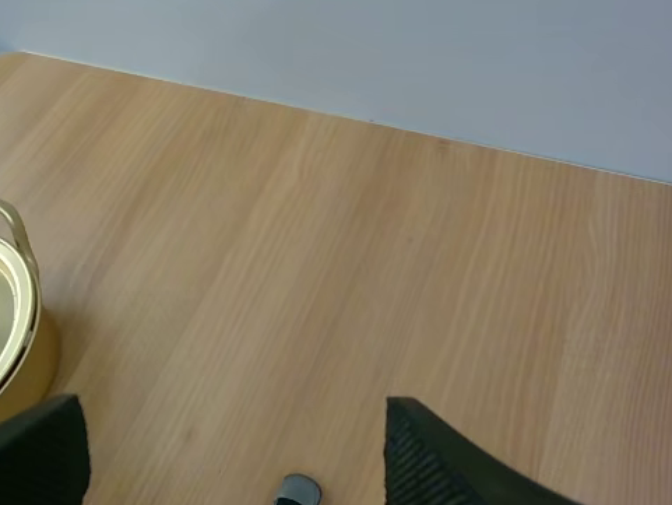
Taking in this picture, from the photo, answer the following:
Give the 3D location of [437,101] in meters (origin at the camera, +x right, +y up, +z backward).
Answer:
(0.087, 0.130, -0.478)

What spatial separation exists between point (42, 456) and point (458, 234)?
39.3 cm

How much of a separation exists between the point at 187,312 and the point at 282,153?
180 mm

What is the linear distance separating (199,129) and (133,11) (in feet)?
0.413

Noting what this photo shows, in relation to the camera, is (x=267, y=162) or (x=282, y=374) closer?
(x=282, y=374)

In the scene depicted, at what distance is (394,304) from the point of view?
41.8 cm

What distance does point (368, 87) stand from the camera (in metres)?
0.492

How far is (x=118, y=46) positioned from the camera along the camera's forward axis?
56.3 centimetres

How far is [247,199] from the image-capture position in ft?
1.587

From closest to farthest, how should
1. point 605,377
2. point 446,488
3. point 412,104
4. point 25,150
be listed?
1. point 446,488
2. point 605,377
3. point 412,104
4. point 25,150

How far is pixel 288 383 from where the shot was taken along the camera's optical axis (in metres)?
0.387

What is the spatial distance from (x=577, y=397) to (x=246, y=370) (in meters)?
0.230

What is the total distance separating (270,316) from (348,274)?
0.232ft

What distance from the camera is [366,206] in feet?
1.549

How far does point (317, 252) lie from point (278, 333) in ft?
0.256

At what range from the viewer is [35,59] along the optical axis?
2.030 ft

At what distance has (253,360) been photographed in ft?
1.308

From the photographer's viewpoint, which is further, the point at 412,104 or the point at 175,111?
the point at 175,111

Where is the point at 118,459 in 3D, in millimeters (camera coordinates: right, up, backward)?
(-152, -144, -362)

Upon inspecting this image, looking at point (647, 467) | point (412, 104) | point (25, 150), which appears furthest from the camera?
point (25, 150)

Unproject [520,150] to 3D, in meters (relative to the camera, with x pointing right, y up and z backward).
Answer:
(0.162, 0.090, -0.492)

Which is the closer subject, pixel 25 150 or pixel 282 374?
pixel 282 374

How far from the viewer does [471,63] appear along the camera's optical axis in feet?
1.429
